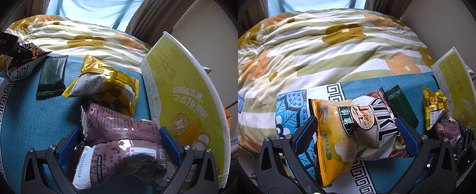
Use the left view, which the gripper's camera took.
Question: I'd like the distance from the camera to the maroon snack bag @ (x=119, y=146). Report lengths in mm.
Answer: 60 millimeters.

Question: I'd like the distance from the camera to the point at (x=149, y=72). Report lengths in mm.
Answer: 188 millimeters.

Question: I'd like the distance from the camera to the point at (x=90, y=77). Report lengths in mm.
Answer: 104 millimeters.

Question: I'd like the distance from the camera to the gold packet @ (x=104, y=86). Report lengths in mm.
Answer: 107 millimeters.

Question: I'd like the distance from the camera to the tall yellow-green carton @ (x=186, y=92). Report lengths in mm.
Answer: 96 millimeters.

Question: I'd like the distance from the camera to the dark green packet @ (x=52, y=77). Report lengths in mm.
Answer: 113 millimeters.

